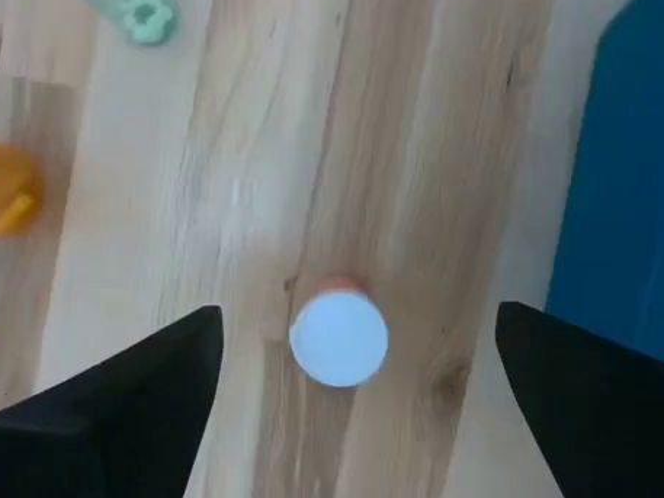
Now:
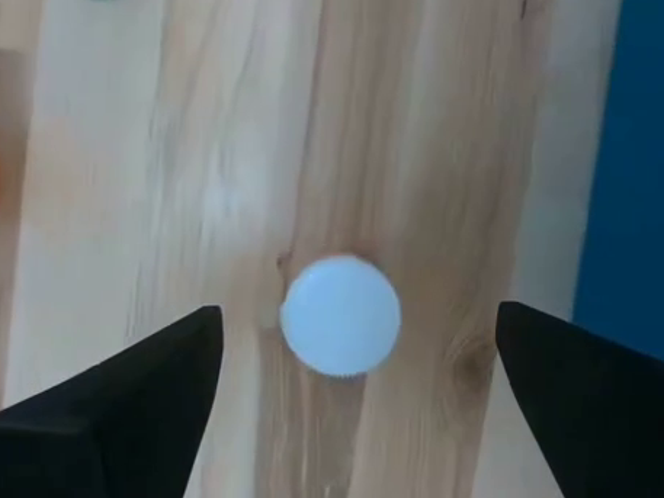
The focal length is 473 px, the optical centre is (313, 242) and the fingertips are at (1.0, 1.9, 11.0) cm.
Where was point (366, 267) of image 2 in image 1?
[361, 295]
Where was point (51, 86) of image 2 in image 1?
[97, 119]
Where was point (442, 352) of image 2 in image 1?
[422, 371]
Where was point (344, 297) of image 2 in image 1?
[342, 317]
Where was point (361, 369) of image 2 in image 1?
[352, 382]
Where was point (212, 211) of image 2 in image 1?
[231, 237]
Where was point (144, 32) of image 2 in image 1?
[182, 79]
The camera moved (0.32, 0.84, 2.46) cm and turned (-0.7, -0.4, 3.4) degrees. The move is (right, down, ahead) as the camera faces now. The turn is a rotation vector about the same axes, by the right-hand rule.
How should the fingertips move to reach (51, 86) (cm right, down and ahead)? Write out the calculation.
Match in image 1: (97, 119)
Lens distortion: small
Without the rotation = (97, 119) rotated by (0.7, 0.4, -3.4) degrees = (93, 126)
Shift in x = 93 - 51 = 42 px
Pixels from centre = 93 - 313 = -220 px
Depth = (focal length * move right - pixels from centre * move ahead) / shift = (473 * 0.32 - (-220) * 2.46) / 42 = (151.36 - (-541.2)) / 42 = 692.56 / 42 = 16.5 cm
Right of the camera ≈ -9.3 cm
Down from the camera ≈ -5.5 cm
From the fingertips = (right, down, depth) - fingertips = (-9.3, -5.5, 16.5) - (1.0, 1.9, 11.0) = (-10.3, -7.4, 5.5) cm
Would closing now pinch that exact spot? no
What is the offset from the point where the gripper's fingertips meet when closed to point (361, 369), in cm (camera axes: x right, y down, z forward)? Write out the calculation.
Match in image 1: (352, 382)
Lens distortion: small
Without the rotation = (352, 382) rotated by (0.7, 0.4, -3.4) degrees = (363, 373)
Shift in y = 373 - 369 = 4 px, too small to triangulate
Estimated depth ≈ 10.1 cm
Right of the camera = (x - centre x) * depth / focal length = (361 - 313) * 10.1 / 473 = 1.0 cm
Down from the camera = (y - centre y) * depth / focal length = (369 - 242) * 10.1 / 473 = 2.7 cm
From the fingertips = (right, down, depth) - fingertips = (1.0, 2.7, 10.1) - (1.0, 1.9, 11.0) = (0.0, 0.8, -0.9) cm
Would closing now pinch that exact spot? yes
